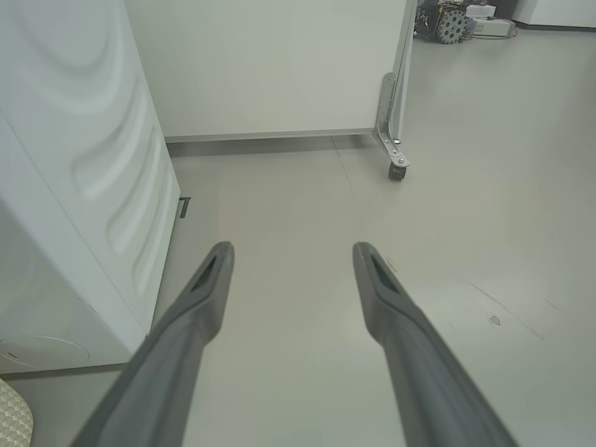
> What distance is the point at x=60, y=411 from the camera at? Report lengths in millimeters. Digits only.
403
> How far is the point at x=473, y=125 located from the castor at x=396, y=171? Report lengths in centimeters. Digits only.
56.4
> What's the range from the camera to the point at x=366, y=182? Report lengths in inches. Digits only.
34.3
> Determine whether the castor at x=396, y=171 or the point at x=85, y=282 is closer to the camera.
point at x=85, y=282
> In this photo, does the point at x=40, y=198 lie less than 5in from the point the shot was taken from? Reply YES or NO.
NO
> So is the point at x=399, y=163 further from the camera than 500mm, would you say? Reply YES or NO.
YES
